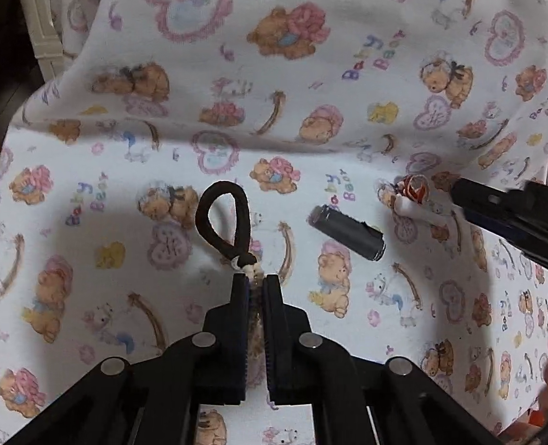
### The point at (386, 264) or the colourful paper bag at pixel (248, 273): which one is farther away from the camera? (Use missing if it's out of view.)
missing

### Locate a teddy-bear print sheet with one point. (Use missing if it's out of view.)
(100, 250)

